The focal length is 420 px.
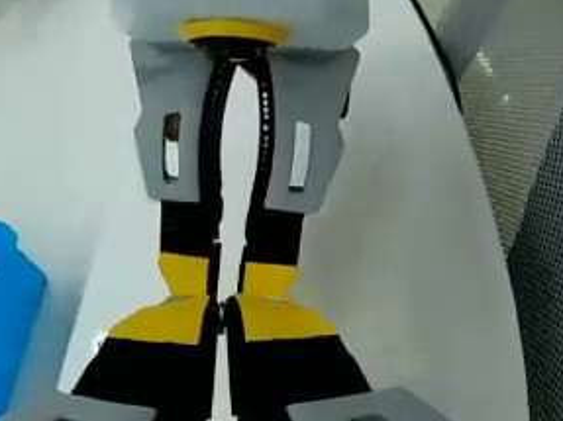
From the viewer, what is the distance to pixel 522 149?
282mm

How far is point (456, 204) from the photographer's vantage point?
23.7 centimetres

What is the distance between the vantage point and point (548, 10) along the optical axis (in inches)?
9.29

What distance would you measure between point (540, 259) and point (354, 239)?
14.5cm

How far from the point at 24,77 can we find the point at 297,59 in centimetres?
34.2

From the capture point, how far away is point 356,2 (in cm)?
8.8

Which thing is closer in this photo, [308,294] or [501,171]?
[308,294]

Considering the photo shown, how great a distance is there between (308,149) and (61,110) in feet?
0.857

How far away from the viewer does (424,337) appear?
0.653 ft

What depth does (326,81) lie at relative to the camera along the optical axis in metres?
0.140

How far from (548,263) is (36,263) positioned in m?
0.338

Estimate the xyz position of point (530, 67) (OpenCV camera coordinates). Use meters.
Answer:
(0.197, -0.095, 0.265)

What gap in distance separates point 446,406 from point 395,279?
0.252 feet

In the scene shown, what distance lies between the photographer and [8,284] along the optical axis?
18.8 centimetres

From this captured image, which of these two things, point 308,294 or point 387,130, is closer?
point 308,294

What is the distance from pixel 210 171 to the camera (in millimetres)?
152

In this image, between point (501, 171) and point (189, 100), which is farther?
point (501, 171)

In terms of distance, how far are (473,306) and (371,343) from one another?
0.058m

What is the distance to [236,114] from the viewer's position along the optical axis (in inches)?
11.49

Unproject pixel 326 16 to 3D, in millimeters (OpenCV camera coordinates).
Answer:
(11, -41, 83)

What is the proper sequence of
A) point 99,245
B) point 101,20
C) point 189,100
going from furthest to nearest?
point 101,20
point 99,245
point 189,100

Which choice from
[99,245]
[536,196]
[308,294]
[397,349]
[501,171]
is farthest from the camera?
[501,171]

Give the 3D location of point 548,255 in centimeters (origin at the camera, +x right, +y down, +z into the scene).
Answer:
(18.5, 4.3, 24.5)
